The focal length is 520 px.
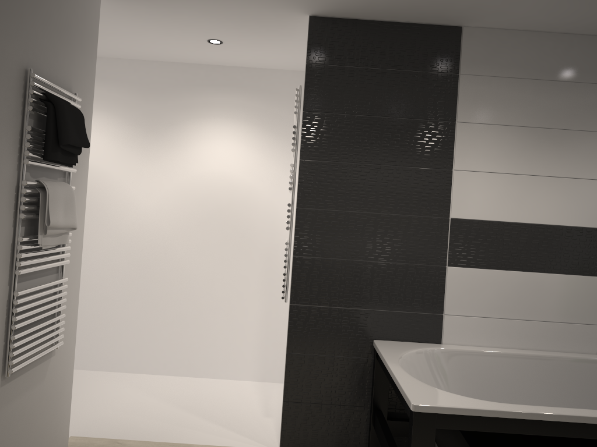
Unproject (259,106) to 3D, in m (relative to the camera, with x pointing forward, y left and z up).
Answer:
(4.19, 0.31, 0.81)

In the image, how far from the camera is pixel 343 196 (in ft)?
9.80

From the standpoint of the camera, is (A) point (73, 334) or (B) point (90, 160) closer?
(A) point (73, 334)

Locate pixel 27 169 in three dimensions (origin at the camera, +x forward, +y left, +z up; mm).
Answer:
(2225, 1168, 159)

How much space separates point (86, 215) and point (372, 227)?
2.45 m

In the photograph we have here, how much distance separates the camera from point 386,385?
2.90 metres

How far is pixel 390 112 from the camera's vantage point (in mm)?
2996

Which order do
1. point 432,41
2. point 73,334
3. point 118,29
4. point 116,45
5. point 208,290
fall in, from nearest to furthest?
point 73,334
point 432,41
point 118,29
point 116,45
point 208,290

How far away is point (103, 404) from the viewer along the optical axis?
348 centimetres

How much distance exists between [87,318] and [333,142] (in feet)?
8.43

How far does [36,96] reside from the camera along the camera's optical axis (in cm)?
219

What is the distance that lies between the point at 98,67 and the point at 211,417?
2.84 metres

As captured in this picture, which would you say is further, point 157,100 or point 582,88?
point 157,100

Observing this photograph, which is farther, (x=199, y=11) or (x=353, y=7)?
(x=199, y=11)

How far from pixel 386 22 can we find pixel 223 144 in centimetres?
172

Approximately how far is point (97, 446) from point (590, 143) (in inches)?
130

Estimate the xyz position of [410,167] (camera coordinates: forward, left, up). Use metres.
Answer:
(2.99, -0.65, 0.23)

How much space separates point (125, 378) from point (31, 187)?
2263 millimetres

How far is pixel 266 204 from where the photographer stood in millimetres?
4180

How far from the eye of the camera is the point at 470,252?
9.80ft

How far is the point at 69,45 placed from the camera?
254 cm

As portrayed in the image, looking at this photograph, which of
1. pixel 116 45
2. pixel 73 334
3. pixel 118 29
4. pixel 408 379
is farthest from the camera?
pixel 116 45

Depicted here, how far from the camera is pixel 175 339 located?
13.7 ft
